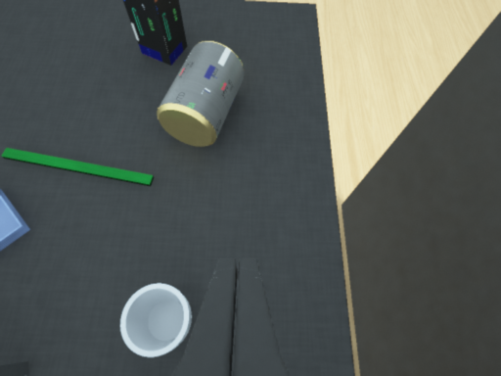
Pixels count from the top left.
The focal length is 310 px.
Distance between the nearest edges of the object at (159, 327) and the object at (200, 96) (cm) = 17
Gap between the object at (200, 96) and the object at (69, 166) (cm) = 6
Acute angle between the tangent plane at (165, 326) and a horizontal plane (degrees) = 0
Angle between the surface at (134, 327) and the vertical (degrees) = 5
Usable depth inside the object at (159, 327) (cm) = 5
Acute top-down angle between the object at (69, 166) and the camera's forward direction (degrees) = 83
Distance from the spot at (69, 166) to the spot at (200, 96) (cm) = 18
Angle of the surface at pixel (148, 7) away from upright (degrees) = 0
